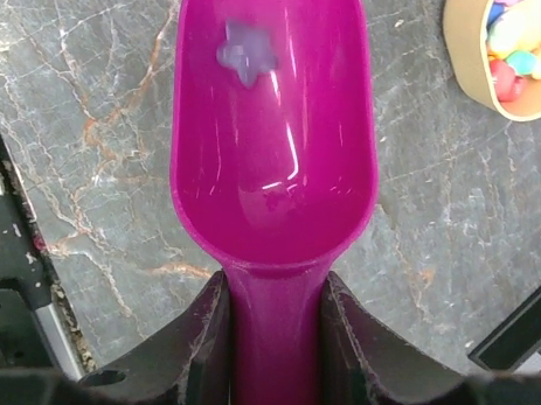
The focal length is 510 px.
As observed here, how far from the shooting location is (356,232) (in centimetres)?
13.2

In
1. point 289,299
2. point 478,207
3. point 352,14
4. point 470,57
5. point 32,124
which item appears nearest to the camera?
point 289,299

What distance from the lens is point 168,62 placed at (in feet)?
0.866

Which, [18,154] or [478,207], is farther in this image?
[478,207]

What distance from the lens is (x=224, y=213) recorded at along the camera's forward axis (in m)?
0.143

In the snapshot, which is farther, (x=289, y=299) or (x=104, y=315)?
(x=104, y=315)

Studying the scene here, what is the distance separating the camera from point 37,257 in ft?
0.961

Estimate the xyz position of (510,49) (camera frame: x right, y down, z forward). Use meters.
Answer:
(0.151, -0.096, 0.317)

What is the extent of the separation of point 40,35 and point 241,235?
166 mm

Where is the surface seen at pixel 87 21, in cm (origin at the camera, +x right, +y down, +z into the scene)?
(-8.6, -8.5, 24.3)

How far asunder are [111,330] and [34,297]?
0.056m

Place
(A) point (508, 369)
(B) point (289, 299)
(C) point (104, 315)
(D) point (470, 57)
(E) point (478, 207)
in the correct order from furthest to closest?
(A) point (508, 369) > (E) point (478, 207) > (C) point (104, 315) > (D) point (470, 57) > (B) point (289, 299)

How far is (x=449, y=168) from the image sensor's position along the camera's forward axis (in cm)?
36.6

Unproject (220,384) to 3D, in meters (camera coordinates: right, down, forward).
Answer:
(-0.009, 0.035, 0.095)

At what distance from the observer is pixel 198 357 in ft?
0.269

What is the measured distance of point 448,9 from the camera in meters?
0.291

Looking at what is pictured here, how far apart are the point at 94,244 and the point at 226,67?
178mm

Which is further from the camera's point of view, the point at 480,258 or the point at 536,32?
the point at 480,258

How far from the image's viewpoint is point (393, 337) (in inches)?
3.62

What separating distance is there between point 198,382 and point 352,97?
0.104 m

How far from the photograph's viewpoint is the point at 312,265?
4.93 inches

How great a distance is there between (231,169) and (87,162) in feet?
0.490

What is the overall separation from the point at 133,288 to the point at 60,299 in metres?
0.044
